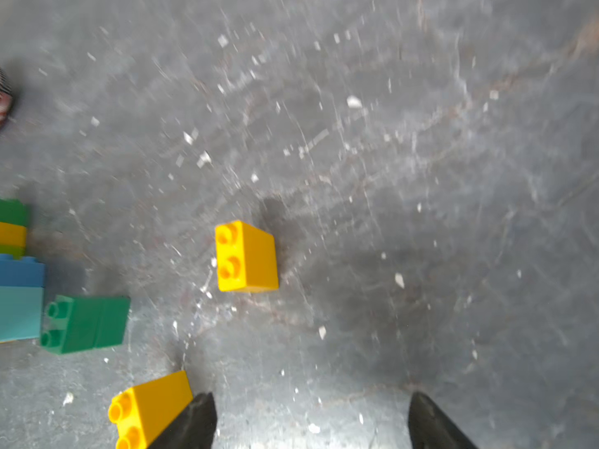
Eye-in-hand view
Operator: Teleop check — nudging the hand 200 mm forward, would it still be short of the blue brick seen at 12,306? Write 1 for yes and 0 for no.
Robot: 0
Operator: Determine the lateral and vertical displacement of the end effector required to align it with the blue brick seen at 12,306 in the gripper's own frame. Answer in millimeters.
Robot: left by 235 mm and down by 45 mm
